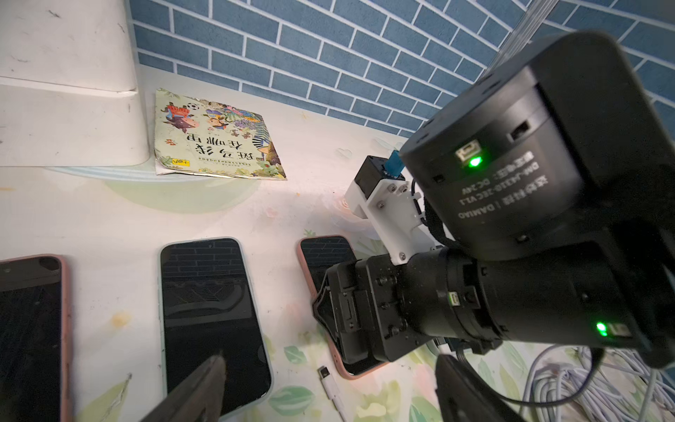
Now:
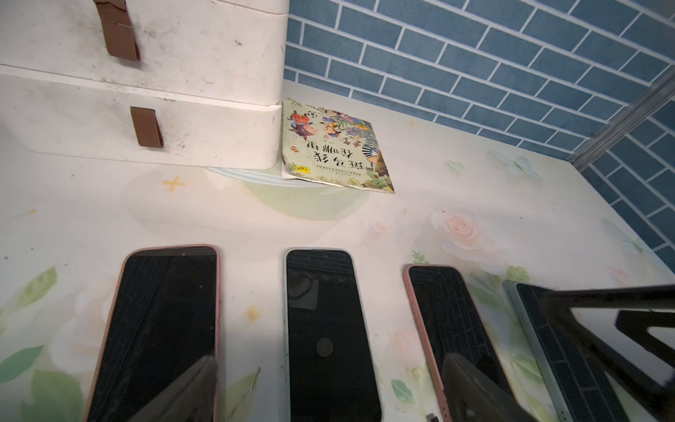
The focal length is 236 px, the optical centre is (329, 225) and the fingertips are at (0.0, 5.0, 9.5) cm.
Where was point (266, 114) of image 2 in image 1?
[117, 100]
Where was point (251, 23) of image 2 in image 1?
out of view
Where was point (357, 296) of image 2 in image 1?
[245, 279]
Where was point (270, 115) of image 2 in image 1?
[124, 102]
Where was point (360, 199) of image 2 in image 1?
[251, 188]
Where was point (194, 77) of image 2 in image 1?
out of view
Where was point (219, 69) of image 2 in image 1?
[33, 44]
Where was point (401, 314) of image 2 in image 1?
[295, 287]
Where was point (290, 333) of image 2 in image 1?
[166, 330]
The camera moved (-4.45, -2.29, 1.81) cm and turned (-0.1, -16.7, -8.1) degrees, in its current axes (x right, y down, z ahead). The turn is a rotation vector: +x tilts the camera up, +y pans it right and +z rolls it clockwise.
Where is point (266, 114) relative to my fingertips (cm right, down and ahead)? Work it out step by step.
In image 1: (117, 100)
Lens distortion: small
Without the rotation = (117, 100) rotated by (0.1, 16.7, 8.1) degrees = (233, 101)
Disparity in x = 233 − 266 = -33 px
Pixels from centre = 233 − 329 = -96 px
Depth = (focal length × move right − pixels from centre × move ahead) / disparity = (236 × (-4.45) − (-96) × 1.81) / (-33) = (-1050.2 − (-173.76)) / (-33) = -876.44 / (-33) = 26.6 cm
Right of the camera ≈ -7.1 cm
Down from the camera ≈ -11.7 cm
From the fingertips = (right, down, depth) − fingertips = (-7.1, -11.7, 26.6) − (0.0, 5.0, 9.5) = (-7.1, -16.7, 17.1) cm
Between the fingers? no
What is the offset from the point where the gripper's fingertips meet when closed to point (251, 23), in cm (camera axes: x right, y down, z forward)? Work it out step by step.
In image 1: out of view, so can't triangulate
Depth ≈ 20.7 cm
Right of the camera ≈ -6.8 cm
Down from the camera ≈ -16.7 cm
From the fingertips = (right, down, depth) − fingertips = (-6.8, -16.7, 20.7) − (0.0, 5.0, 9.5) = (-6.8, -21.7, 11.2) cm
Between the fingers? no
